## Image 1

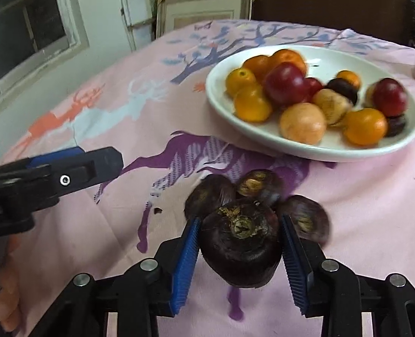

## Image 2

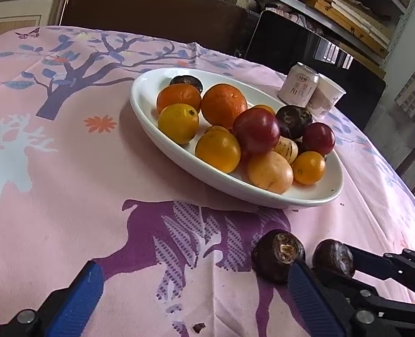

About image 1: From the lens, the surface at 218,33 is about 51 cm away.
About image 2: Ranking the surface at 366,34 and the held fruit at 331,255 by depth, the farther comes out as the surface at 366,34.
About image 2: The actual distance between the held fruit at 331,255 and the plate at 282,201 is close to 6 cm.
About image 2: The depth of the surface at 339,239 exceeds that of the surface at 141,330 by 12 cm.
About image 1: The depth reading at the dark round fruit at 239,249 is 10 cm.
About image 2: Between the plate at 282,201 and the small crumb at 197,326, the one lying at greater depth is the plate.
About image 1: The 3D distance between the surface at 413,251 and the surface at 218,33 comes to 58 cm.
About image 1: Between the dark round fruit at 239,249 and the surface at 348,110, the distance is 17 cm.
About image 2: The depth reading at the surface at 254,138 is 20 cm.
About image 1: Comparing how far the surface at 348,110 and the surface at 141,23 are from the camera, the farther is the surface at 141,23.
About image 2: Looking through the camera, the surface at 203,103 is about 24 cm away.
